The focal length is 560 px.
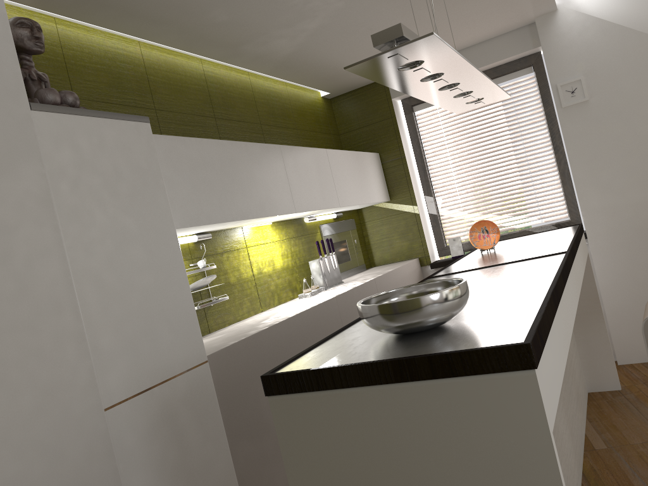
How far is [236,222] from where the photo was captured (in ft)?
9.79

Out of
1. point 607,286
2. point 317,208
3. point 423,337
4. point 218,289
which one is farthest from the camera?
point 607,286

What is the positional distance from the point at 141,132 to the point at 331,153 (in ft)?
6.62

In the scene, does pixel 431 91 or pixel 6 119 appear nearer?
pixel 6 119

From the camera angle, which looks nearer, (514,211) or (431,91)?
(431,91)

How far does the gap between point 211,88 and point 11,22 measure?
4.74 feet

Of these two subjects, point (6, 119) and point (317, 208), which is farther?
point (317, 208)

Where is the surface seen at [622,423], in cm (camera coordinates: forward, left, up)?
(323, -172, -104)

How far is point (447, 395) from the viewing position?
1207 mm

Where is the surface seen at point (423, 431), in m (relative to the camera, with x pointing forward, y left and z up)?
(1.24, -0.22, -0.42)

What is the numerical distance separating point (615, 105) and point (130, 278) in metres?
3.60

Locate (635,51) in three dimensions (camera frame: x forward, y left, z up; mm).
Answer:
(3927, -2181, 1340)

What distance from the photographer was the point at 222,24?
2968mm

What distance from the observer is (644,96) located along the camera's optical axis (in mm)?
3934

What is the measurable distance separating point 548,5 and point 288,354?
10.1ft

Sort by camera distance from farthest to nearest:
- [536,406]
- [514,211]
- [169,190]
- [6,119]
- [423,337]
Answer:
[514,211] → [169,190] → [6,119] → [423,337] → [536,406]

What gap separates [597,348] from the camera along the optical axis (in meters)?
3.76

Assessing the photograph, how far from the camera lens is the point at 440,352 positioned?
1234 mm

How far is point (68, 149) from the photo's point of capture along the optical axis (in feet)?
6.22

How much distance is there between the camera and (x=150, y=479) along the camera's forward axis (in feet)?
6.26

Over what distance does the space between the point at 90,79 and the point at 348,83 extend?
253 cm

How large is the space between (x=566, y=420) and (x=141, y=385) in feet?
6.54

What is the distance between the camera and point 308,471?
1389 millimetres
